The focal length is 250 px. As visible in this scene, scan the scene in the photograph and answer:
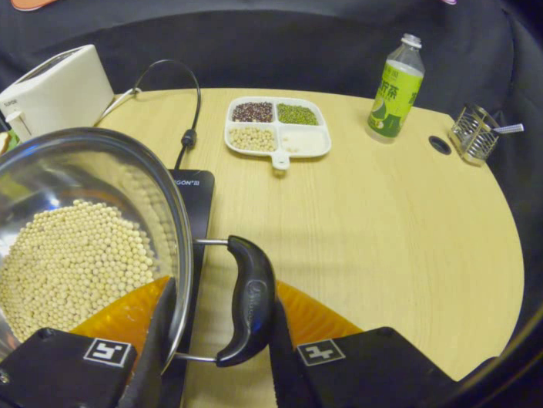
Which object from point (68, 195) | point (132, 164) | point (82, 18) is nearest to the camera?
point (132, 164)

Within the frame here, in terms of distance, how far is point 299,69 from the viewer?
49.6cm

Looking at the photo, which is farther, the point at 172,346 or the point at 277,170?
the point at 277,170

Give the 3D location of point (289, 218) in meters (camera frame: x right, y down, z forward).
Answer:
(0.022, 0.020, 0.292)

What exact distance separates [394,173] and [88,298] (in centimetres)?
41.9

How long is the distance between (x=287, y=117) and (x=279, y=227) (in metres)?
0.215

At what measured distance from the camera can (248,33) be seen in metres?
0.408

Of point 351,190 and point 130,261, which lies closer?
point 130,261

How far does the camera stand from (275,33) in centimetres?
41.4

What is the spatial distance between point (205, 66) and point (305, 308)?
0.558 m

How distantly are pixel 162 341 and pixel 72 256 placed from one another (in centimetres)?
14.5

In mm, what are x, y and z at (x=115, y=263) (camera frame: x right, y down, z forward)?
(-122, 57, 164)

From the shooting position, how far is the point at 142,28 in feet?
1.130

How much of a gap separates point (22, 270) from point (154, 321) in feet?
0.608

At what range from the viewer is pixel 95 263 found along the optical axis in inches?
6.31

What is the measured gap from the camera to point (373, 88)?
55.0cm

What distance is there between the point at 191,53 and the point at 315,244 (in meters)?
0.497

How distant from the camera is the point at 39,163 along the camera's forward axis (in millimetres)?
154

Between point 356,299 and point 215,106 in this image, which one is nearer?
point 356,299

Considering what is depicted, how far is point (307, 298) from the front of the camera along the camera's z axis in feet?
0.403

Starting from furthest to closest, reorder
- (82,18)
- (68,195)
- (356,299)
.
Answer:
(82,18) → (356,299) → (68,195)

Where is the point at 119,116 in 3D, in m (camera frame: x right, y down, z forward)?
(-0.277, -0.186, 0.372)

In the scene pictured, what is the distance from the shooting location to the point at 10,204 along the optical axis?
146mm
